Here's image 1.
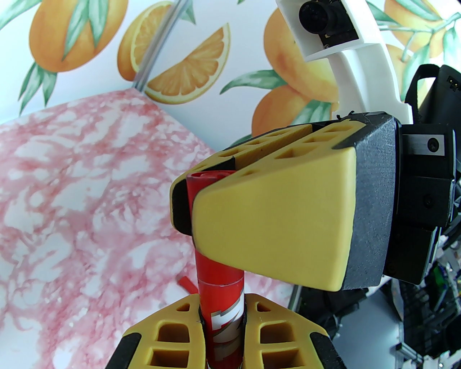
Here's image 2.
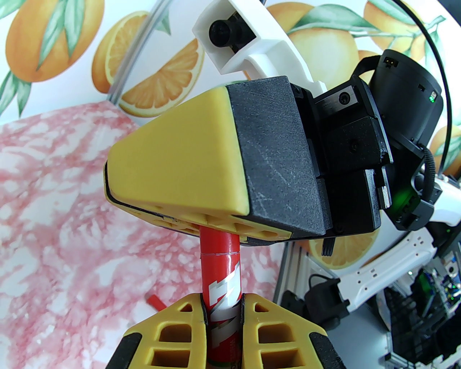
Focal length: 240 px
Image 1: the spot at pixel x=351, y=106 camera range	113 mm
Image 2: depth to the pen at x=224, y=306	77 mm
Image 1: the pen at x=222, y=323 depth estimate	67 mm
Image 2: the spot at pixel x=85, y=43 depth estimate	446 mm
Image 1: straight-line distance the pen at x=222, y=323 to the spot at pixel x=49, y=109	601 mm
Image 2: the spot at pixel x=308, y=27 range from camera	477 mm
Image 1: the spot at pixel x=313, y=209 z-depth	50 mm
